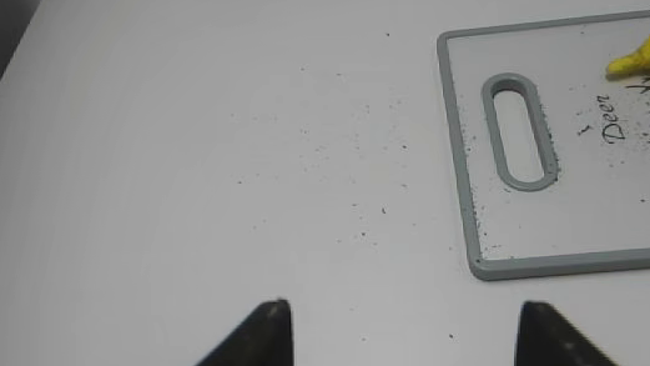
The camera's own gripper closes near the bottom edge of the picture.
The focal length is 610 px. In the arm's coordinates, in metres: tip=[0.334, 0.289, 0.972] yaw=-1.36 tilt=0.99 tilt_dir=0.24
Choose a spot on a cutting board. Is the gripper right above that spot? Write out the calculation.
Cutting board: at (584, 175)
Going straight down, the gripper lands: below the image
Error right in the image ≈ 0.114 m
Error up in the image ≈ 0.199 m
Image right, in the arm's axes = (cos(yaw), sin(yaw)) = (cos(-1.36), sin(-1.36)) = (0.209, -0.978)
Image up, in the arm's axes = (-sin(yaw), cos(yaw)) = (0.978, 0.209)
Move = error right × image right + error up × image up = 0.114 × (0.209, -0.978) + 0.199 × (0.978, 0.209) = (0.218, -0.070) m
Goal = tip + move = (0.334, 0.289) + (0.218, -0.070) = (0.552, 0.219) m
Length of the move = √(0.218² + (-0.070)²) = 0.229 m
Lined up (within 0.02 m)? 0.229 ≥ 0.02, so no
